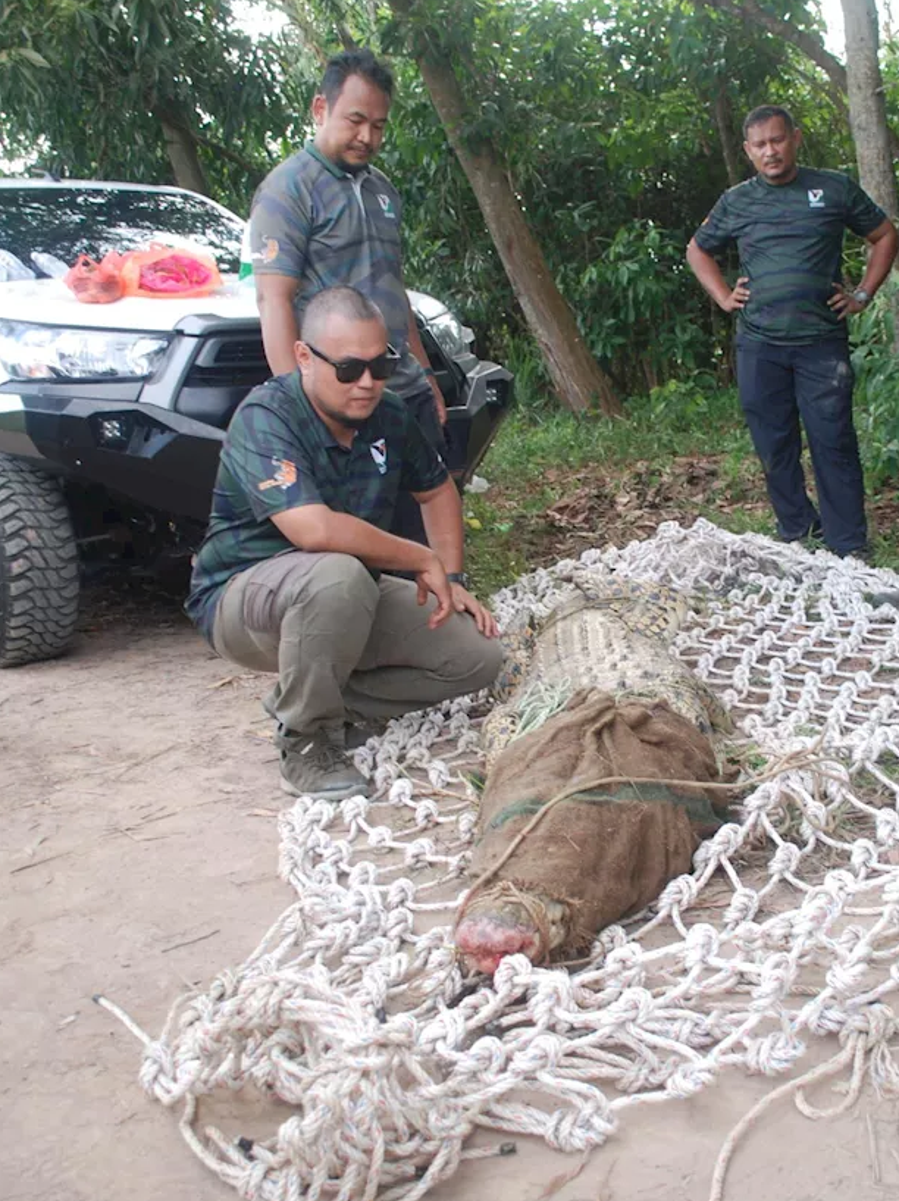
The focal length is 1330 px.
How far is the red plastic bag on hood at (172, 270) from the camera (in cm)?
461.7
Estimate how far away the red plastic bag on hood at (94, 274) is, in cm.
449.2
